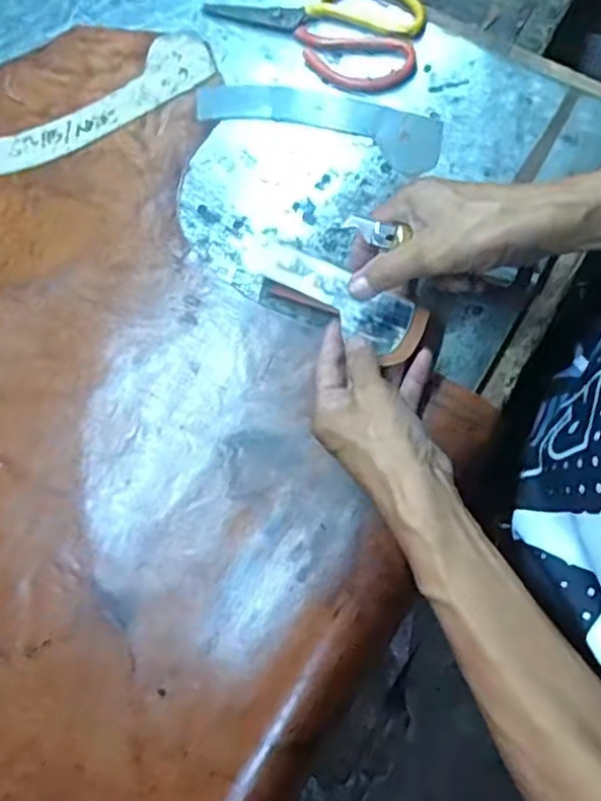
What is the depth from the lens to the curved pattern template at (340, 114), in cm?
54.4
